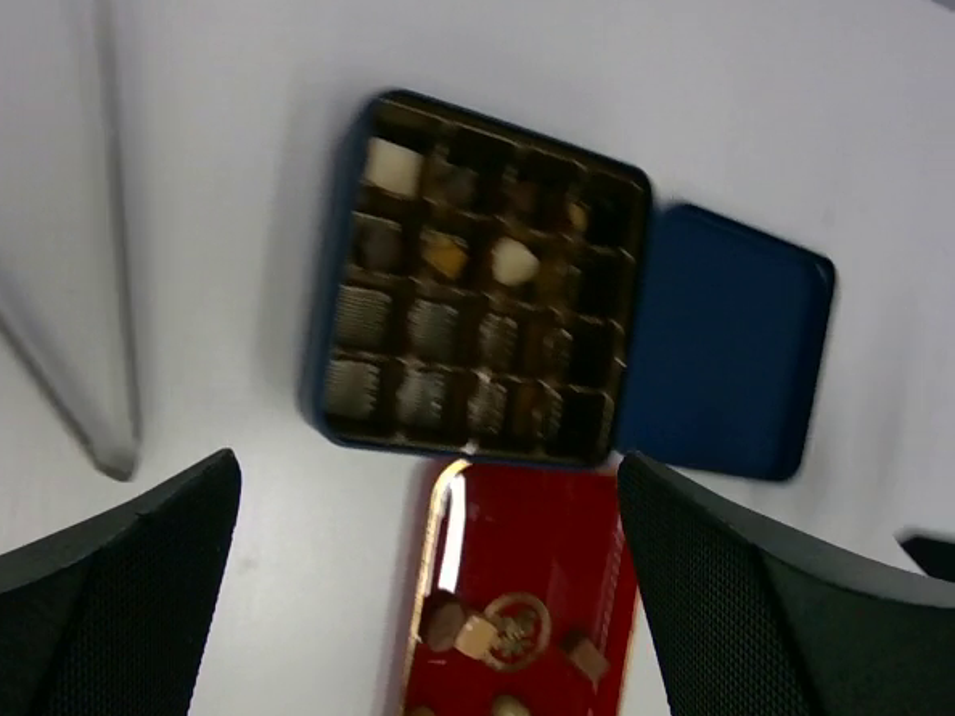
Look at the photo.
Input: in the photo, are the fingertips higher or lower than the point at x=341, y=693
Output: higher
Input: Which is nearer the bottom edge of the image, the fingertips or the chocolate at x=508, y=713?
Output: the chocolate at x=508, y=713
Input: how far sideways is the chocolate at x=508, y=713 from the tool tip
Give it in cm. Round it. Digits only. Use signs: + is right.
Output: 5
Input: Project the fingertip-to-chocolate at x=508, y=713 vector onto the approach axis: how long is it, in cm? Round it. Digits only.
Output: 2
